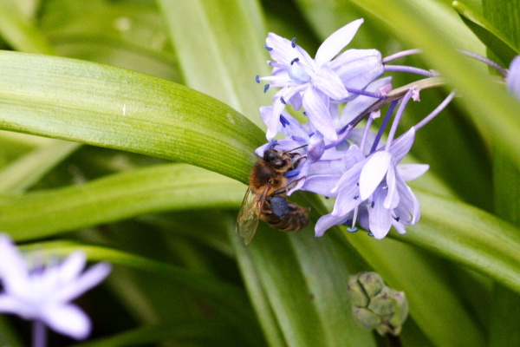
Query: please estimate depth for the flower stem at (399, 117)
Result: 10.2 cm
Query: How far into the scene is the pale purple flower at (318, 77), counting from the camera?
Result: 10.5 cm
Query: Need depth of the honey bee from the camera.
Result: 12.0 cm
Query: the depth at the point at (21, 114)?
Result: 10.8 cm
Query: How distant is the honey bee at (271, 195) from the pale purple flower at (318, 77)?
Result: 2.3 cm
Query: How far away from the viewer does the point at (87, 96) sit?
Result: 11.1 cm
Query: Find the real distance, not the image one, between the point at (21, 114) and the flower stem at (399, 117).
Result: 5.2 cm
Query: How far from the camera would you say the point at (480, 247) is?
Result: 11.9 cm
